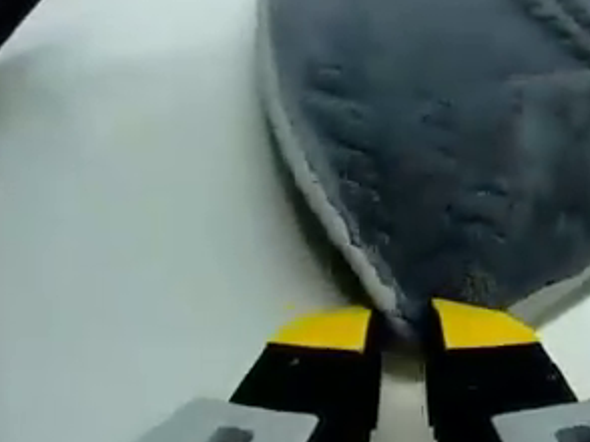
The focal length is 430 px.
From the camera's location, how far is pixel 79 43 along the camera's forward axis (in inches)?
11.47

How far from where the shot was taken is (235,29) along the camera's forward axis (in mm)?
256

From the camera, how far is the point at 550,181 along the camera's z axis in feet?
0.463

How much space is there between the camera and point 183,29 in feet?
0.887

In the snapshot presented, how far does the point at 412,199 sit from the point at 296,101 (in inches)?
3.05

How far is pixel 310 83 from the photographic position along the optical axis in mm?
200

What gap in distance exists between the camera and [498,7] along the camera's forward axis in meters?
0.224

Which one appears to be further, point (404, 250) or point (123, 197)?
point (123, 197)

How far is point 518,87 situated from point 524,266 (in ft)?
0.327

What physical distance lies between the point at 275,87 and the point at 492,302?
0.142 meters

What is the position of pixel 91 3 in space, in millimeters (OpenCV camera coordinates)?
(-212, -190, 344)

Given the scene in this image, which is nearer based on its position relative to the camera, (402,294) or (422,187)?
(402,294)

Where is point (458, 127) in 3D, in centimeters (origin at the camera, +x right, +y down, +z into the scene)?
(6.9, -3.8, 16.6)

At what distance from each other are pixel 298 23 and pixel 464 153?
0.141 meters

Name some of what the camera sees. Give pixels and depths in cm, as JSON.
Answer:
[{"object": "white table", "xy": [91, 217], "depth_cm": 18.0}, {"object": "grey towel", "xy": [522, 97], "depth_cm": 17.1}]

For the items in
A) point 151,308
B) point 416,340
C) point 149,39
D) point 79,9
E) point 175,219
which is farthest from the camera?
point 79,9

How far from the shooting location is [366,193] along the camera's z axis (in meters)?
0.156

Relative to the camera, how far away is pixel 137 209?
17.8 cm
